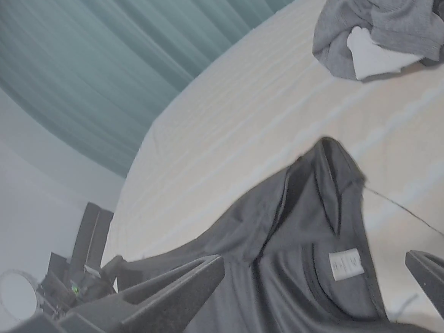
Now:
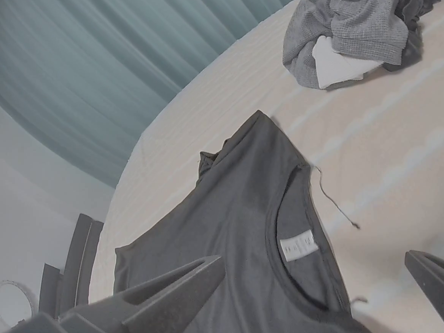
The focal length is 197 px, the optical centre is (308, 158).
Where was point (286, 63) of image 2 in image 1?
[316, 52]
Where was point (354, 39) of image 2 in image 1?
[397, 32]
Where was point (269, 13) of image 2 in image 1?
[285, 2]
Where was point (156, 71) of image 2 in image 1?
[168, 60]
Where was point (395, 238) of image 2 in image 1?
[443, 228]
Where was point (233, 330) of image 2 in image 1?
[272, 324]
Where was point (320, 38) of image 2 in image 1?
[355, 29]
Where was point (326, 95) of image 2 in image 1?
[362, 87]
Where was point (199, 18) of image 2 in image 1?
[213, 6]
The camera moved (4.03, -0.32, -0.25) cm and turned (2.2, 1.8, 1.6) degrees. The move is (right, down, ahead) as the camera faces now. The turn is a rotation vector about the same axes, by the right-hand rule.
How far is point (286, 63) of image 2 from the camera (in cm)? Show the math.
In image 1: (316, 52)
Lens distortion: too large to triangulate
Depth by eye ≈ 35.5 cm
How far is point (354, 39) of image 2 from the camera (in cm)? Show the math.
In image 1: (397, 32)
Lens distortion: too large to triangulate
Depth by eye ≈ 20.7 cm
